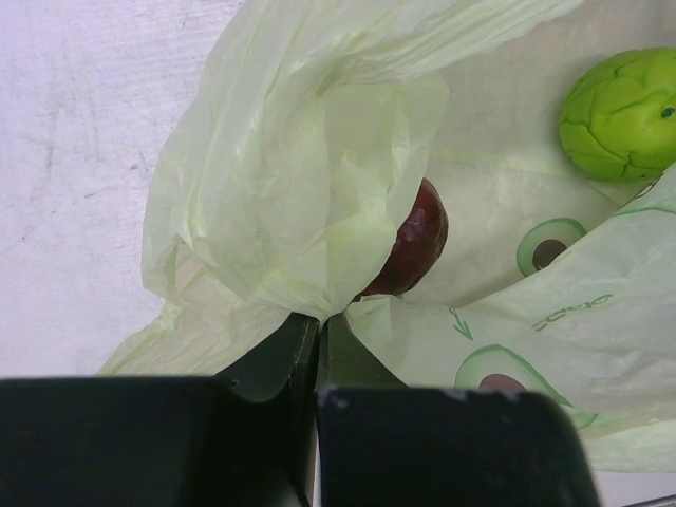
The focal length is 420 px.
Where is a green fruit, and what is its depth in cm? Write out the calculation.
Position in the image: (618, 115)
Endpoints: (617, 55), (617, 181)
Size in the image = 181 - 55 = 126 px
True size: about 6.3 cm
Depth = focal length * true size / size in the image = 420 * 6.3 / 126 = 21.0 cm
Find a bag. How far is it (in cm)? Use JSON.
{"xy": [268, 148], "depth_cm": 11.6}
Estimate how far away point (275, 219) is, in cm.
12.3
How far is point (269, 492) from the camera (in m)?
0.061
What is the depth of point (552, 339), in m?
0.249
